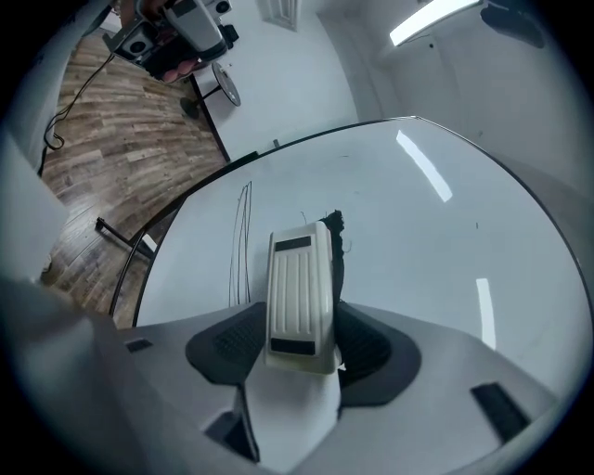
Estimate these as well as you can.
| the spot at pixel [352, 256] depth from viewpoint | 0.13 m |
| depth of the spot at pixel [233, 148] | 2.10 m |
| 3D dist the spot at pixel [311, 265] to the spot at pixel [352, 256] | 0.05 m |
| est. distance the spot at pixel [240, 318] to the spot at pixel [233, 148] | 2.81 m |
